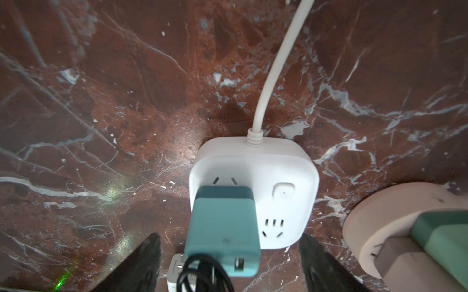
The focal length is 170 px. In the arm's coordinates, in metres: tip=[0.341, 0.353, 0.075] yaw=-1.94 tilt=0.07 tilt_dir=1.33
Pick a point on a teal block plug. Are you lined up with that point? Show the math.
Teal block plug: at (222, 222)
Spot straight below the gripper: (226, 241)
Error right in the picture ≈ -0.003 m
Error up in the picture ≈ 0.007 m
Picture right, in the arm's axes = (cos(yaw), sin(yaw)) = (cos(-1.94), sin(-1.94)) = (-0.361, -0.933)
Picture up, in the arm's axes = (-sin(yaw), cos(yaw)) = (0.933, -0.361)
Move = error right × picture right + error up × picture up = -0.003 × (-0.361, -0.933) + 0.007 × (0.933, -0.361) = (0.008, 0.000) m
Target = tip + move = (0.341, 0.353) + (0.008, 0.000) = (0.349, 0.353) m
Distance to move = √(0.008² + 0.000²) = 0.008 m
Lined up (within 0.02 m)? 0.008 < 0.02, so yes
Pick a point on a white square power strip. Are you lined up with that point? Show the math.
White square power strip: at (278, 162)
Spot straight below the gripper: (226, 241)
Error right in the picture ≈ 0.034 m
Error up in the picture ≈ 0.027 m
Picture right, in the arm's axes = (cos(yaw), sin(yaw)) = (cos(-1.94), sin(-1.94)) = (-0.361, -0.933)
Picture up, in the arm's axes = (-sin(yaw), cos(yaw)) = (0.933, -0.361)
Move = error right × picture right + error up × picture up = 0.034 × (-0.361, -0.933) + 0.027 × (0.933, -0.361) = (0.013, -0.041) m
Target = tip + move = (0.341, 0.353) + (0.013, -0.041) = (0.354, 0.312) m
Distance to move = √(0.013² + (-0.041)²) = 0.043 m
Lined up (within 0.02 m)? 0.043 ≥ 0.02, so no
